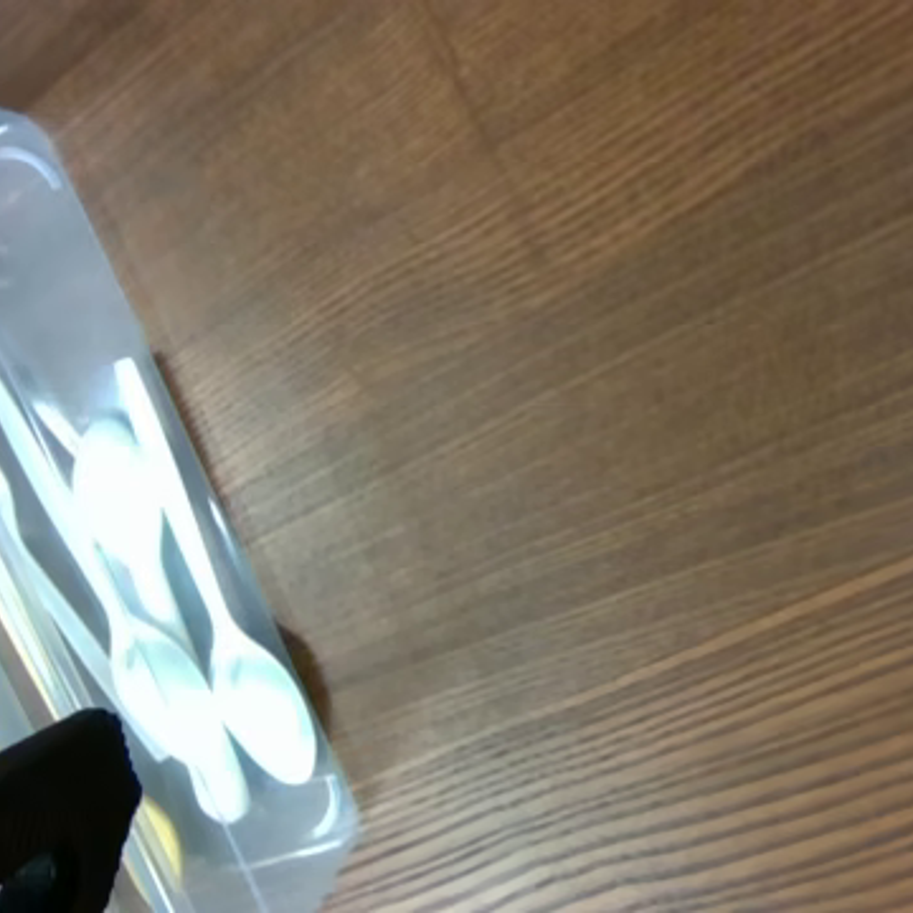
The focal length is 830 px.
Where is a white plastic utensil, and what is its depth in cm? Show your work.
Pixel: (257, 688)
Edges: (126, 435), (301, 781)
Apparent size = sqrt((301 - 126)^2 + (781 - 435)^2) = 388 px
True size ≈ 14.5 cm
Depth = focal length * true size / apparent size = 830 * 14.5 / 388 = 31.0 cm
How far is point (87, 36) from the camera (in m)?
0.275
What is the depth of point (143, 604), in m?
0.313
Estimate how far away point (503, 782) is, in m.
0.291
